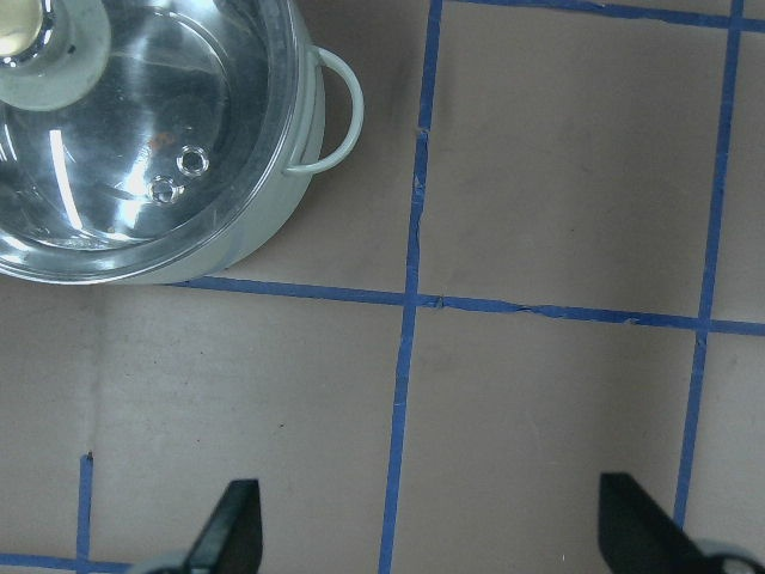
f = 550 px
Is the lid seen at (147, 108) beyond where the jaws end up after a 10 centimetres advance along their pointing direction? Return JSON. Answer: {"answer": true}
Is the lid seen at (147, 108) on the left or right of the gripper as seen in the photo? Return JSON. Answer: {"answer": "left"}
